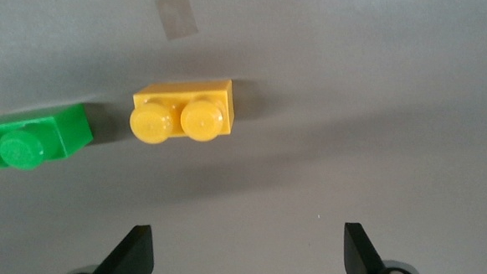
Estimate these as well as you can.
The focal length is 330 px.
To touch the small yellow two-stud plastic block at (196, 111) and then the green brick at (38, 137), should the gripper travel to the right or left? left
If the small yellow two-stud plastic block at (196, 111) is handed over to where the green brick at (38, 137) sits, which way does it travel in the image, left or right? left
